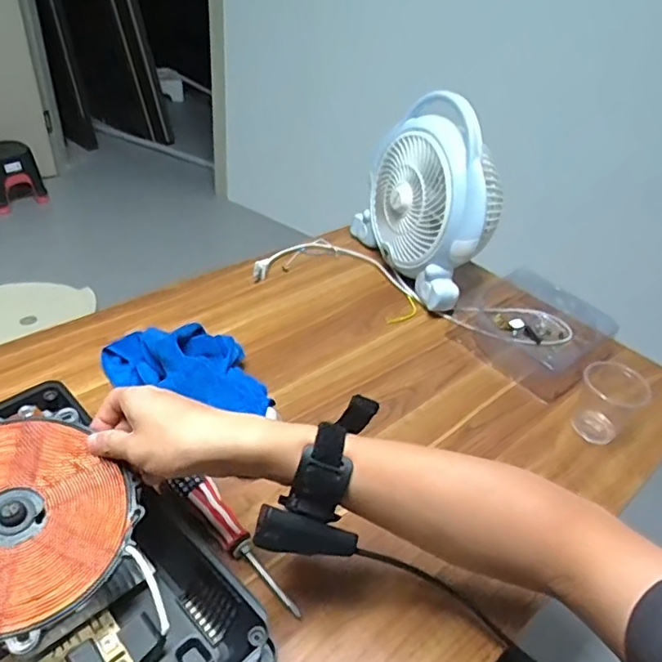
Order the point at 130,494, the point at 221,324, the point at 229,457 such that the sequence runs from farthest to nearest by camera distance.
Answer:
the point at 221,324 → the point at 130,494 → the point at 229,457

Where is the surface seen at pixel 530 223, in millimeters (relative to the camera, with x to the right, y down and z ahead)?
(377, -203, 1055)

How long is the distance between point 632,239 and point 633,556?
570mm

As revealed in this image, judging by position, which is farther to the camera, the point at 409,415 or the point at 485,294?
the point at 485,294

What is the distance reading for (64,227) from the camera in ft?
7.92

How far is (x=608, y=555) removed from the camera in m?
0.35

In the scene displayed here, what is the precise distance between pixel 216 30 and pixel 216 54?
0.10 meters

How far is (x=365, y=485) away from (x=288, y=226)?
2.33 metres

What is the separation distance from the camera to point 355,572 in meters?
0.48

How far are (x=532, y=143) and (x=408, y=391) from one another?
0.61 meters

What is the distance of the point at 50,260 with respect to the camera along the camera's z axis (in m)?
2.27

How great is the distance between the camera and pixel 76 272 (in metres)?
2.23

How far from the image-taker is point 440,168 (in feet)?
2.49

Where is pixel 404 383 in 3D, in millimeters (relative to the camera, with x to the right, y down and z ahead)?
(89, 64, 684)

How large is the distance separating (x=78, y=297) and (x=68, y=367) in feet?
2.08

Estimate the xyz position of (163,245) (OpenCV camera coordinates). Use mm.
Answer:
(-743, -379, 2484)

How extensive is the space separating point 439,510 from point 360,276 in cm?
53.0

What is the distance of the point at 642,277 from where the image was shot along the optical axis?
85.5 centimetres

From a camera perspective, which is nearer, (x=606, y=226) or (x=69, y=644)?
(x=69, y=644)

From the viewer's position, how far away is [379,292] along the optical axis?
0.83m

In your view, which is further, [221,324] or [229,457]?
[221,324]

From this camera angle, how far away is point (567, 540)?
0.35 meters

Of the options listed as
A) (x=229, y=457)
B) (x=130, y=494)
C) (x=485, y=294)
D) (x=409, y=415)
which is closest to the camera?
(x=229, y=457)
